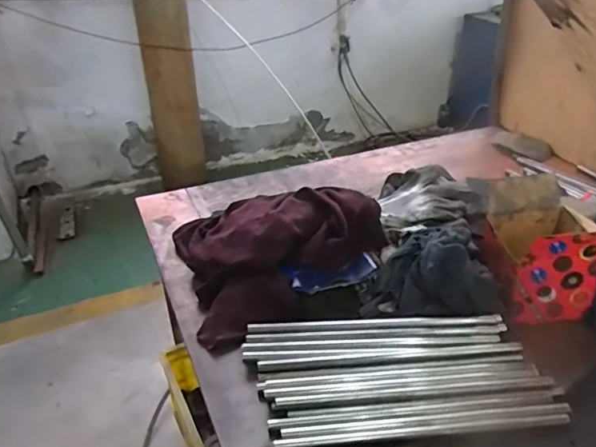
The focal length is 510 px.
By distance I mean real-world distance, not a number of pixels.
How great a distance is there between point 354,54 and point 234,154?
843 mm

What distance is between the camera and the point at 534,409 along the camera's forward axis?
0.61 metres

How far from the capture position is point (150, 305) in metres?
1.77

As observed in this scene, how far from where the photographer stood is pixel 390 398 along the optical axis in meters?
0.63

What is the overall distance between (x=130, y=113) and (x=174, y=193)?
4.287ft

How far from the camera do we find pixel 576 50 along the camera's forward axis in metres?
1.13

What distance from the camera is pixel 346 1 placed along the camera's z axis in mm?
2511

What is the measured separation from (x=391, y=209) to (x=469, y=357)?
31.4 cm

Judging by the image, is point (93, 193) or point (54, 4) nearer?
point (54, 4)

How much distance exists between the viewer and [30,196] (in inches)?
88.58

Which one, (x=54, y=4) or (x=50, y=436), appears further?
(x=54, y=4)

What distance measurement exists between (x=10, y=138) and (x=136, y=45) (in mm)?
643

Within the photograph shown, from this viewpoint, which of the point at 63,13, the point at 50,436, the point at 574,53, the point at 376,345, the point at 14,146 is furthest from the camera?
the point at 14,146

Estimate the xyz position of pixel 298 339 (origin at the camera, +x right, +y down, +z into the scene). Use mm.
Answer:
(3, 158, 703)

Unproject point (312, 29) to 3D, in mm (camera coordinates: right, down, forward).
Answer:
(78, -948, 2479)

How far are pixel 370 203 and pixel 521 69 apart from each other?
751 millimetres

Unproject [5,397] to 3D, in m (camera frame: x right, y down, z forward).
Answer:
(-0.819, 0.491, 1.516)

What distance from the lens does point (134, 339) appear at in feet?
5.68

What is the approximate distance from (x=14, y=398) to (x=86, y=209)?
36.03 inches

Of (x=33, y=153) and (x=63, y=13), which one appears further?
(x=33, y=153)

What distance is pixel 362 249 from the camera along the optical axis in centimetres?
80.3

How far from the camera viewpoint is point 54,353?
5.517 ft

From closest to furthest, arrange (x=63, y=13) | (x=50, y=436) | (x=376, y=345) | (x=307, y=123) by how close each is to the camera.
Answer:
(x=376, y=345) → (x=50, y=436) → (x=63, y=13) → (x=307, y=123)
